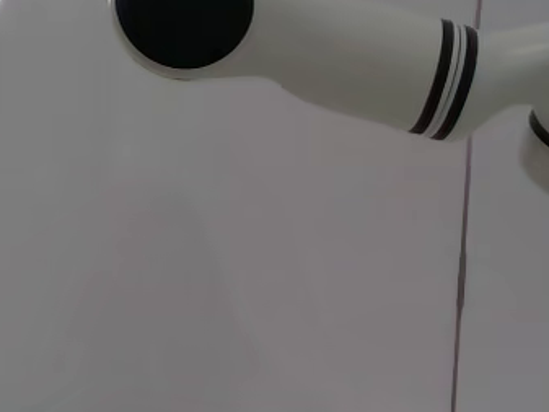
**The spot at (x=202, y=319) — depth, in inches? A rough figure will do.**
32 inches

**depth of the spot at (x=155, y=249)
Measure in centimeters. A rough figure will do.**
80 centimeters

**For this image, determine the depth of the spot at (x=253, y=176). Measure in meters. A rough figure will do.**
0.80 meters

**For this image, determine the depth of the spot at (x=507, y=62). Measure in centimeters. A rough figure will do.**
49 centimeters

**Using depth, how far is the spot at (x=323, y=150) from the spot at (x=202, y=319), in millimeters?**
167 millimeters

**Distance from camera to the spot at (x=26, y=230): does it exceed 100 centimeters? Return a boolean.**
False

